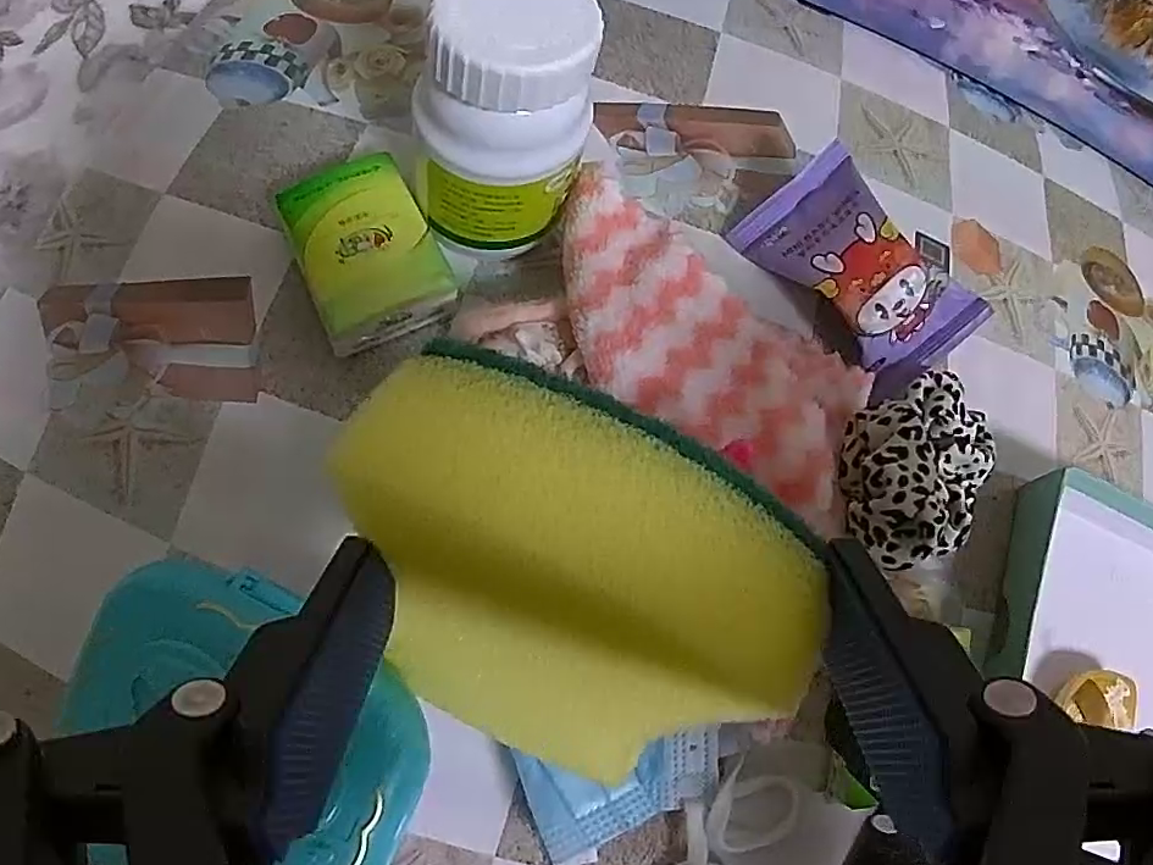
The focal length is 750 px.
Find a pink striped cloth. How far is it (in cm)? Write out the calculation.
Position in the image: (670, 340)
Edges: (562, 248), (836, 460)
Size in the image = √((836 - 562)² + (460 - 248)²) = 346 px
True size ≈ 11.1 cm
Distance = focal length × true size / size in the image = 750 × 11.1 / 346 = 24.1 cm
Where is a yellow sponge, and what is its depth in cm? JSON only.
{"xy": [602, 588], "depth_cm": 10.4}
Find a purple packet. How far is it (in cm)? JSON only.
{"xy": [826, 237], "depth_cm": 27.4}
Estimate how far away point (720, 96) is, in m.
0.330
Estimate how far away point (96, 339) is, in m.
0.233
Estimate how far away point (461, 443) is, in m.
0.111
